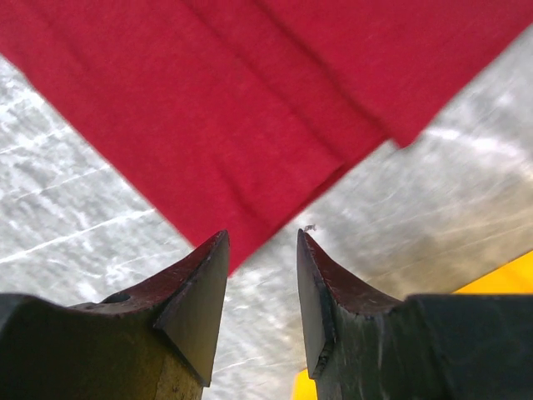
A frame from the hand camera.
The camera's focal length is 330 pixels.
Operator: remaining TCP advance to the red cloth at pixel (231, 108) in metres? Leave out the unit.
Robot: 0.098
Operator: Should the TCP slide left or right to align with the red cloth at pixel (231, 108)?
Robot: left
